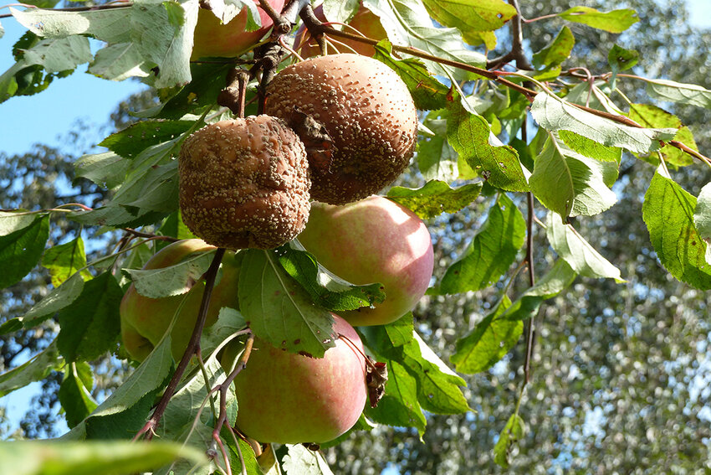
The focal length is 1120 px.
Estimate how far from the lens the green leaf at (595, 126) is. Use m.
0.528 m
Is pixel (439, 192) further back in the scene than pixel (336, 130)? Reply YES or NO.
YES
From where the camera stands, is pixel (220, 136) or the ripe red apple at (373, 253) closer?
Pixel (220, 136)
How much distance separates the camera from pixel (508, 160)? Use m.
0.533 m
